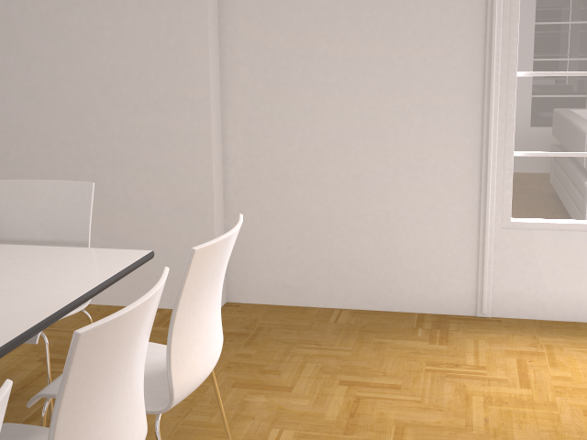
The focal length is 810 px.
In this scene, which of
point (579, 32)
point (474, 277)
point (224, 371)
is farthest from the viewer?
point (474, 277)

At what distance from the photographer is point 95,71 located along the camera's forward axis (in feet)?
14.6

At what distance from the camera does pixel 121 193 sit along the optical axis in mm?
4556

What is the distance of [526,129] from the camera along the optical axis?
168 inches

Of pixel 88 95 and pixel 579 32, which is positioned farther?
pixel 88 95

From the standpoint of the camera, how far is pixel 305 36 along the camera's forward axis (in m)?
4.35

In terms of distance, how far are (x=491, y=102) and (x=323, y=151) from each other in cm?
92

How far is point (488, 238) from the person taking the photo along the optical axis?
4.32 meters

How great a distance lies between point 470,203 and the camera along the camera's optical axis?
434cm

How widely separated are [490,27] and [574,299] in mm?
1489

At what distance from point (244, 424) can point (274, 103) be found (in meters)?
1.92

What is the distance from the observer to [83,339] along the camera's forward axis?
152 centimetres

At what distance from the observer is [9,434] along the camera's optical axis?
81.8 inches

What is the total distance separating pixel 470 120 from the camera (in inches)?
168

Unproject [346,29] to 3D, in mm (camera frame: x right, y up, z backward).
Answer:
(278, 1005, -4293)

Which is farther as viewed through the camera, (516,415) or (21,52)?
(21,52)

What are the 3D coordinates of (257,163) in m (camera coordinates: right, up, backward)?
(-0.20, 0.32, -4.54)

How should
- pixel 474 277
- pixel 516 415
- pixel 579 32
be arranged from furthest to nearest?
pixel 474 277 > pixel 579 32 > pixel 516 415

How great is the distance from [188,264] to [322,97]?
241cm

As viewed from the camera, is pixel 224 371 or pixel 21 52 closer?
pixel 224 371

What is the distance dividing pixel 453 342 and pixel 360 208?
2.93ft

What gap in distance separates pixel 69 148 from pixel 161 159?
56 centimetres

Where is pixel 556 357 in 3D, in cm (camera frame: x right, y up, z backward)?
(123, -65, -385)
